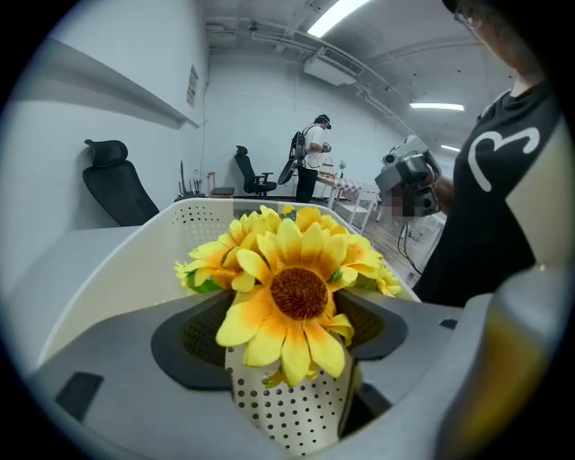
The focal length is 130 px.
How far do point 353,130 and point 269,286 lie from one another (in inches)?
157.11

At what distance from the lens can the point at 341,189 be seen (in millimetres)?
1703

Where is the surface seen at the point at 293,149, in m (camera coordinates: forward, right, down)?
(1.920, 0.128, -1.175)

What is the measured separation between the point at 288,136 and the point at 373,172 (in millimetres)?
2918

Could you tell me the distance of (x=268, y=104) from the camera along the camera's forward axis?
200.7 centimetres

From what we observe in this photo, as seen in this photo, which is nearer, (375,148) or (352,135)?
(352,135)

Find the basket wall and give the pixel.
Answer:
(297,409)

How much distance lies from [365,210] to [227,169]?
251.0cm

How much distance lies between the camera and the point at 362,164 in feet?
10.978

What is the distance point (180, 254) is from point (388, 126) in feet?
17.428

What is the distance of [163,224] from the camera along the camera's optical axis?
0.141m

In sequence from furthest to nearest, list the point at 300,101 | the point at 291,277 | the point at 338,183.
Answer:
1. the point at 300,101
2. the point at 338,183
3. the point at 291,277

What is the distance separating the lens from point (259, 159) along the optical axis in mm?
2495

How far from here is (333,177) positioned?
7.049 ft

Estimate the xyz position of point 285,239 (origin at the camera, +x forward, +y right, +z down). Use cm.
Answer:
(9.8, 0.0, 1.0)

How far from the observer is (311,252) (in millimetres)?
96

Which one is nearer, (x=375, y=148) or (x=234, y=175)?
(x=234, y=175)

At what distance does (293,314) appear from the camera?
81mm
